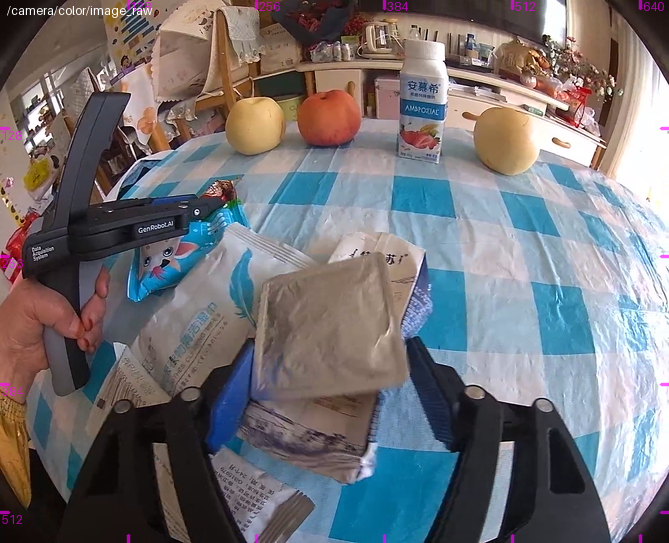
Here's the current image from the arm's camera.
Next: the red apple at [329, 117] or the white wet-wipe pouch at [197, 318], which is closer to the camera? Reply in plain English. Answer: Between the red apple at [329, 117] and the white wet-wipe pouch at [197, 318], the one closer to the camera is the white wet-wipe pouch.
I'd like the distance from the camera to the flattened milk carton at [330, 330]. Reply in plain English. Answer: The flattened milk carton at [330, 330] has a depth from the camera of 100 mm.
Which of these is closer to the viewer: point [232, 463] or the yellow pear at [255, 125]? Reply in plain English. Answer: Of point [232, 463] and the yellow pear at [255, 125], the camera is closer to point [232, 463].
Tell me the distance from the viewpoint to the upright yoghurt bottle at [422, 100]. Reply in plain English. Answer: Judging by eye, the upright yoghurt bottle at [422, 100] is 195 mm from the camera.
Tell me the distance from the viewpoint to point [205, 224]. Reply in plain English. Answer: From where the picture was taken, point [205, 224] is about 182 mm away.
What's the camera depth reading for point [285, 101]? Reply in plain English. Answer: From the viewpoint of this photo, point [285, 101] is 1203 mm away.
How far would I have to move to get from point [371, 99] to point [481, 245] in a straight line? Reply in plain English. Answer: The direct distance between point [371, 99] and point [481, 245] works out to 1286 mm.
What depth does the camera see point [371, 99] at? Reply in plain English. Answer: The distance from the camera to point [371, 99] is 1094 mm.
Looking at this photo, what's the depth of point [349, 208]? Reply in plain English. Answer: Point [349, 208] has a depth from the camera of 209 mm.
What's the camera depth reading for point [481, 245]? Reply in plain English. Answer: Measured from the camera, point [481, 245] is 172 mm away.
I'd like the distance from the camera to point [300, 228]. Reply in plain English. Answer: The z-distance from the camera to point [300, 228] is 200 mm.
